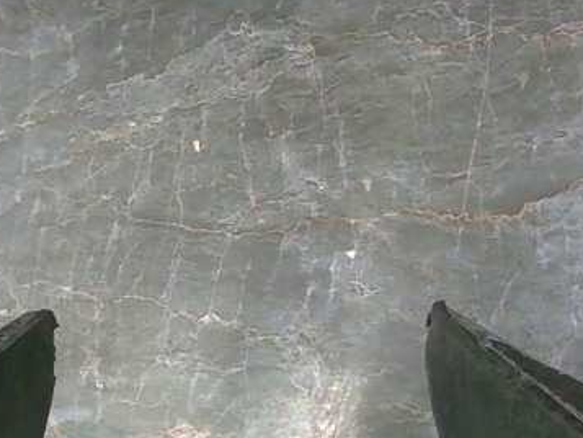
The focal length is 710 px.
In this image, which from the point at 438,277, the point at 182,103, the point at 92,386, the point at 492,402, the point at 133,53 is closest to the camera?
the point at 492,402

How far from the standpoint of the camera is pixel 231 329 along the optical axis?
0.789 ft

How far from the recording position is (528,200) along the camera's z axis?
21.3cm

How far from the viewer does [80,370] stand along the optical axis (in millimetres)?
261

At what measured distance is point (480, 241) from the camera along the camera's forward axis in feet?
0.706

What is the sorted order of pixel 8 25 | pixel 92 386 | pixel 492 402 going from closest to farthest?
1. pixel 492 402
2. pixel 92 386
3. pixel 8 25

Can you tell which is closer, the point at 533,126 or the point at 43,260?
the point at 533,126

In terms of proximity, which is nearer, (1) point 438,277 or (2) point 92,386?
(1) point 438,277

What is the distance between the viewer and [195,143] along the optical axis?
273 millimetres

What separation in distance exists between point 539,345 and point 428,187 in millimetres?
59

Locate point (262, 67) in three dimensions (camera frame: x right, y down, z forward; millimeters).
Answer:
(-12, -57, 271)

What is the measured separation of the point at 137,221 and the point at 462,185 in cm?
12.4

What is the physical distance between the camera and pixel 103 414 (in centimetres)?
25.1

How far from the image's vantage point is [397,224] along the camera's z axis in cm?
22.8

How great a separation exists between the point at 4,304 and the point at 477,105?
0.665ft

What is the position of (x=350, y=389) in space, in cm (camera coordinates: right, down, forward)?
(1.8, 5.3, 21.7)

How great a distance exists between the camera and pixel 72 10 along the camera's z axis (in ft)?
1.081

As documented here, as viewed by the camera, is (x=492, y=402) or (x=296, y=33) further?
(x=296, y=33)

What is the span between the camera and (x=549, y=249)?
0.677 feet

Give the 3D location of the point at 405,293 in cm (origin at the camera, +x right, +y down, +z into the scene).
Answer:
(3.5, 2.3, 22.0)

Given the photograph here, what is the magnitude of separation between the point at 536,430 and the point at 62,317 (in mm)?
217

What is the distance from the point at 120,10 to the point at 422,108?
6.06 inches

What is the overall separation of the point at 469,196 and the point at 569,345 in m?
0.053
